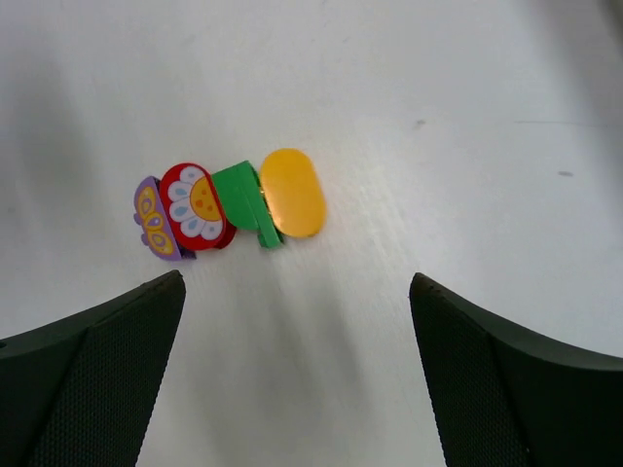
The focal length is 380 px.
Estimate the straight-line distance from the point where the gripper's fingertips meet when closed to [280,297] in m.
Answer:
0.136

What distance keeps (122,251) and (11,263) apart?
8.9cm

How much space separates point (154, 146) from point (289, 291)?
15.2 cm

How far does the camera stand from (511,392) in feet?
0.246

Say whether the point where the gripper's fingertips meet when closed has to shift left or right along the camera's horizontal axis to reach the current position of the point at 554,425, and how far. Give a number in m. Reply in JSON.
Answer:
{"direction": "right", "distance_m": 0.047}

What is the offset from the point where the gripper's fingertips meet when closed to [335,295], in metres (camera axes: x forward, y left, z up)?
(0.131, -0.024, -0.024)

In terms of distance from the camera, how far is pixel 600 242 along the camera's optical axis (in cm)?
27.4

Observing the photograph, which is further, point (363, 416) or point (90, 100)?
point (90, 100)

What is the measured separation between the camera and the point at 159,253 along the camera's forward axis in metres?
0.255

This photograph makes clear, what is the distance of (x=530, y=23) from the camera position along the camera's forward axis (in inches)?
11.18

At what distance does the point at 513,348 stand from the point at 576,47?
306mm

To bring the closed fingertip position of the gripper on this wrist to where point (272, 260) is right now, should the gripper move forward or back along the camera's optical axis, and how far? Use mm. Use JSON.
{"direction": "forward", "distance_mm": 134}

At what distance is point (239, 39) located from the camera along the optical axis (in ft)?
0.964

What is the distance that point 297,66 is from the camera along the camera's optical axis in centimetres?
29.1

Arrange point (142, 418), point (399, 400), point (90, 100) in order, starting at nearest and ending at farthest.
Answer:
point (142, 418) → point (399, 400) → point (90, 100)

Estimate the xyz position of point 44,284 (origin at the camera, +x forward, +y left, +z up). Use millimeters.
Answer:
(289, 205, -35)

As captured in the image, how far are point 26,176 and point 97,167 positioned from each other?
0.058m

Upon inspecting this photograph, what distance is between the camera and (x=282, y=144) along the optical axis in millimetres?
288

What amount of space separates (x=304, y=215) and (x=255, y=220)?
0.107 feet

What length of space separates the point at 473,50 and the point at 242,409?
31.9 centimetres

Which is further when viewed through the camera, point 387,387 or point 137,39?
point 137,39

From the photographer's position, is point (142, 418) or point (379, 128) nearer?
point (142, 418)

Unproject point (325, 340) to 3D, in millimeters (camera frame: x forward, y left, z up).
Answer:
(278, -10, -74)

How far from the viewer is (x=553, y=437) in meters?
0.065

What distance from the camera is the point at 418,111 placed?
285mm

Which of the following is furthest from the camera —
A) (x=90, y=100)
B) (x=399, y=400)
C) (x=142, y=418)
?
(x=90, y=100)

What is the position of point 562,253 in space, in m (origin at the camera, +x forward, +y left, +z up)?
(0.275, -0.182, -0.010)
